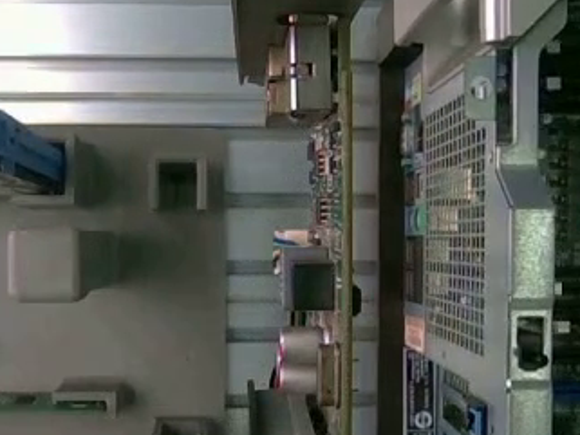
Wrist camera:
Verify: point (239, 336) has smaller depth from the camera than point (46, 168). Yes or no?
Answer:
No.
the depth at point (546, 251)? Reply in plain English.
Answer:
The range from the camera to point (546, 251) is 0.260 m.
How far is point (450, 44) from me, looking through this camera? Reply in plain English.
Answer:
Point (450, 44) lies at roughly 0.362 m from the camera.
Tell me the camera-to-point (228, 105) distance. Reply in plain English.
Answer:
The depth of point (228, 105) is 0.420 m.
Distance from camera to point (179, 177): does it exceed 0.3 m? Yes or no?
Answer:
Yes.
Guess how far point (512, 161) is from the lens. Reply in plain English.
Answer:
Point (512, 161) lies at roughly 0.276 m from the camera.
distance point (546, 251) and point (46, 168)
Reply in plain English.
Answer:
The Euclidean distance from point (546, 251) to point (46, 168) measures 0.231 m.
